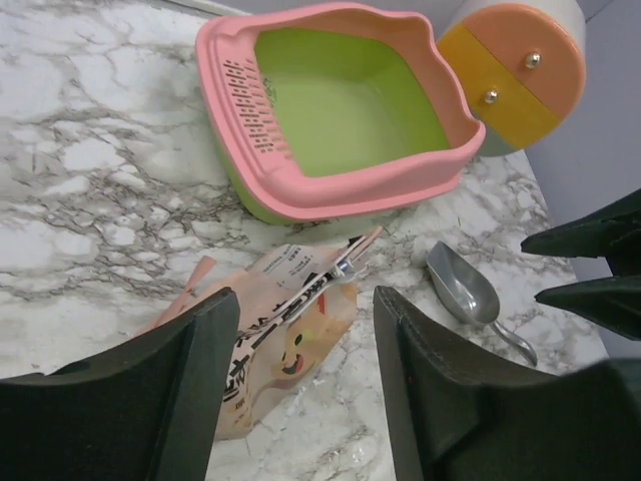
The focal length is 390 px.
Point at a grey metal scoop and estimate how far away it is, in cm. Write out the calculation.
Pixel: (464, 290)
Opposite edges: (428, 255), (536, 363)
Size in the image = sqrt((536 - 428)^2 + (363 - 255)^2) = 153 px
Actual size: about 22.1 cm
Distance = focal length * actual size / size in the image = 390 * 22.1 / 153 = 56.3 cm
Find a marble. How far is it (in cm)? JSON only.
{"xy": [116, 194], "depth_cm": 41.7}
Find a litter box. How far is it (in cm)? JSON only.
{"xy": [342, 117], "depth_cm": 62.0}
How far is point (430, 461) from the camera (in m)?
0.07
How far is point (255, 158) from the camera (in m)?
0.41
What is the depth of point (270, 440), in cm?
40.0
